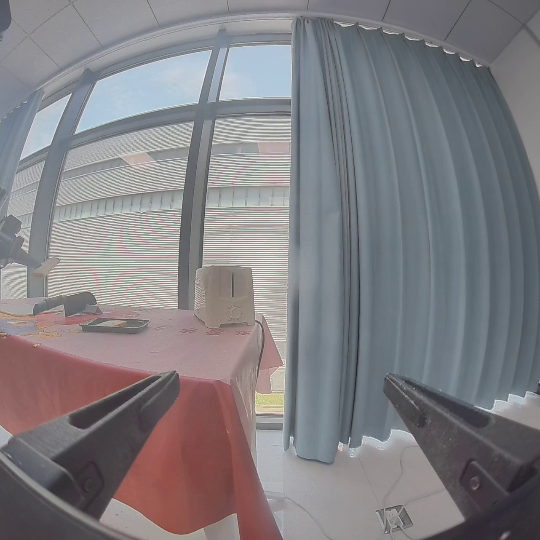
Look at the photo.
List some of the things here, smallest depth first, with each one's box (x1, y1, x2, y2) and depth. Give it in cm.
1. black tray: [80, 317, 149, 334], 45.8 cm
2. white toaster: [194, 265, 255, 328], 55.6 cm

